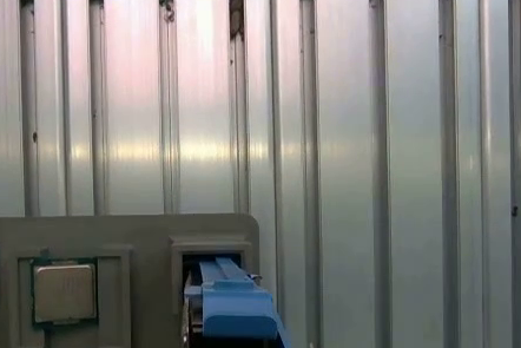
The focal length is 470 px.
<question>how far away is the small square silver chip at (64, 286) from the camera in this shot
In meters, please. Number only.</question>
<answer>0.25</answer>
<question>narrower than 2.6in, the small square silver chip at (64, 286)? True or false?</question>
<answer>true</answer>
